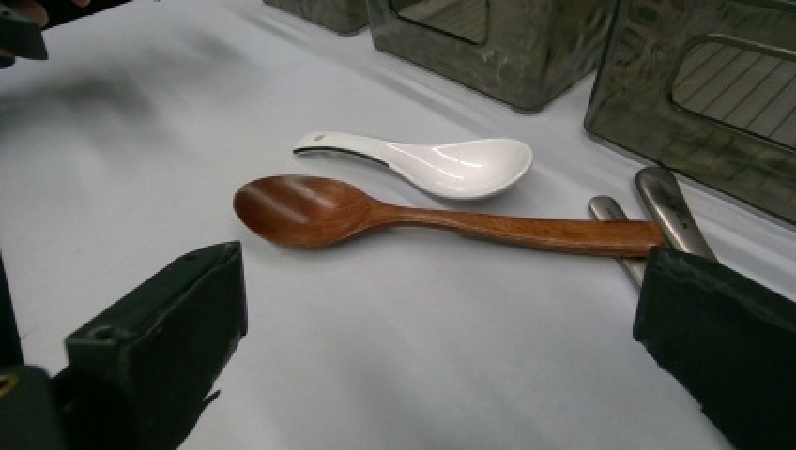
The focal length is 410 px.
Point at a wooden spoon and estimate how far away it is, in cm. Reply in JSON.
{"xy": [423, 220], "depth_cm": 17.7}
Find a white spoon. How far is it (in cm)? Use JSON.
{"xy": [432, 164], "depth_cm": 20.0}
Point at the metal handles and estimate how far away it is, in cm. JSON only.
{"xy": [667, 210], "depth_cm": 17.1}
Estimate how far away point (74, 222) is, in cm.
22.7
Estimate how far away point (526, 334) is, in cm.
14.9
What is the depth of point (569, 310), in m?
0.153
